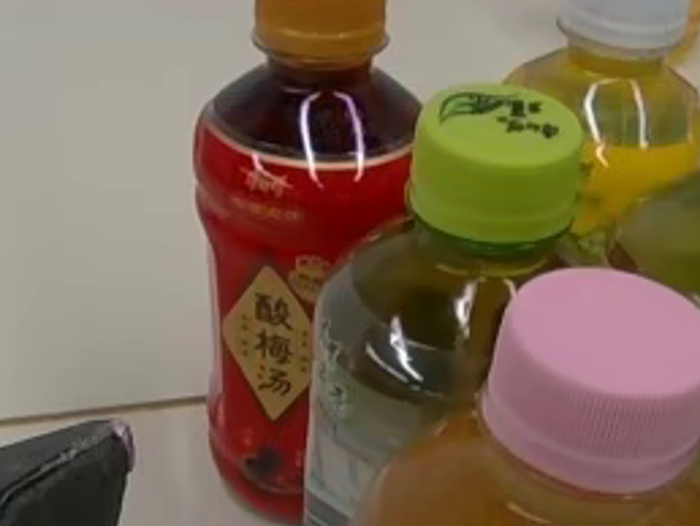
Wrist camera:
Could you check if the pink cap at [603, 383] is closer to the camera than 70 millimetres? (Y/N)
N
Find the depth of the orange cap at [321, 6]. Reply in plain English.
About 237 millimetres.
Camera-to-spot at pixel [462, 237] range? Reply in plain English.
I'd say 190 millimetres.
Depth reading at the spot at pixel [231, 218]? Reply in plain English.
Roughly 253 millimetres from the viewpoint.
